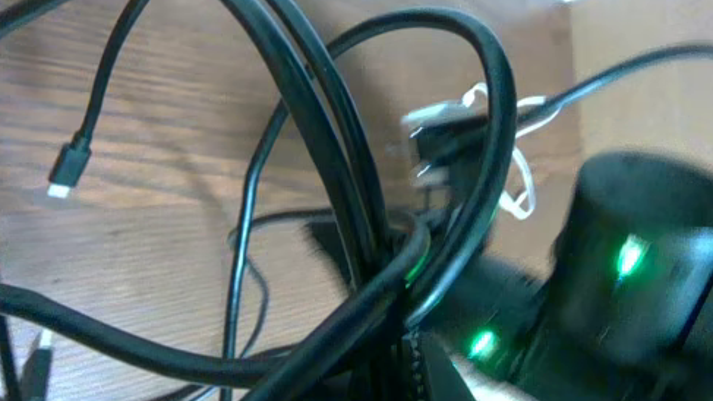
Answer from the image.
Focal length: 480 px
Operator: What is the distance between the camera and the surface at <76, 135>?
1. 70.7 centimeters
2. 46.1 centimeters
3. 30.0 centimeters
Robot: 3. 30.0 centimeters
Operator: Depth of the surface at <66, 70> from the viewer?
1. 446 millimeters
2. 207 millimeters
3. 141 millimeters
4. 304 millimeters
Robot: 4. 304 millimeters
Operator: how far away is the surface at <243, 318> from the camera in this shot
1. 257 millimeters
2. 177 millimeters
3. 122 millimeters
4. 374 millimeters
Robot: 4. 374 millimeters
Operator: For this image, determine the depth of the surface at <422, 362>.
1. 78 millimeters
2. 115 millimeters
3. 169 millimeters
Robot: 1. 78 millimeters
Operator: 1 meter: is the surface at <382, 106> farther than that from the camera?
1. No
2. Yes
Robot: 1. No
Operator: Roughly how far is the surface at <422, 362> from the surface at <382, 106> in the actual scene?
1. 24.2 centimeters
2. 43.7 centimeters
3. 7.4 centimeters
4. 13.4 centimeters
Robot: 2. 43.7 centimeters
